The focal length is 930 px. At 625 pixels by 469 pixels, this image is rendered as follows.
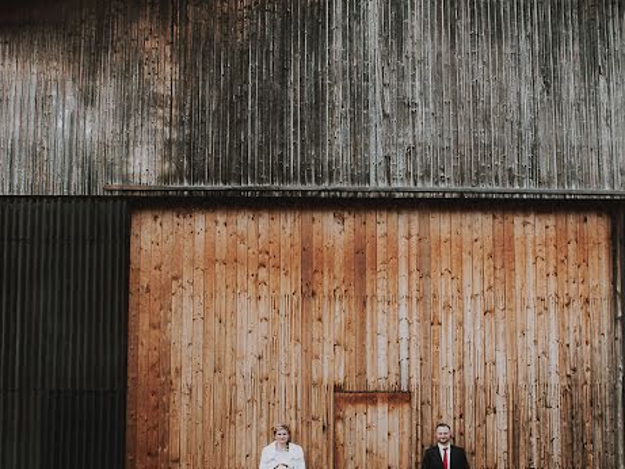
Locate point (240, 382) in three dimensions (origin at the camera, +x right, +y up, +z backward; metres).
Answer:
(-0.97, -2.01, -12.67)

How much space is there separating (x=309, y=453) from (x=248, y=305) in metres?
2.15

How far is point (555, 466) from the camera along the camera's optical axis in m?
12.6

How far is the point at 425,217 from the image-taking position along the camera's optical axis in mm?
12823

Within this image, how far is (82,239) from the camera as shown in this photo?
12.6 metres

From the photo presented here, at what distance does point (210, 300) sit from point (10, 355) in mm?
2735

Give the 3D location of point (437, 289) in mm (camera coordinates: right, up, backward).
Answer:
(1718, -755, -12775)

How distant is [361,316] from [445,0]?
4.51 meters

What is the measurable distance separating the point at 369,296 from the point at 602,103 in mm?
4175

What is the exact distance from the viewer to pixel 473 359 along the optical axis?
12.7 meters

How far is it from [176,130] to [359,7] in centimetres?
302

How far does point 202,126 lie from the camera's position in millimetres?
12631

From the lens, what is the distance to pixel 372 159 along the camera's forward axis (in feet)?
41.2

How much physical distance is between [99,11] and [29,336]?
4.50 metres

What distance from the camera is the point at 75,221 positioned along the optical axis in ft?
41.5

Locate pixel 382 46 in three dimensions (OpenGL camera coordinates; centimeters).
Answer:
(97, 257, -1271)

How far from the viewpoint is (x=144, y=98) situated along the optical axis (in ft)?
41.5

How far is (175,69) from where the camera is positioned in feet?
41.7
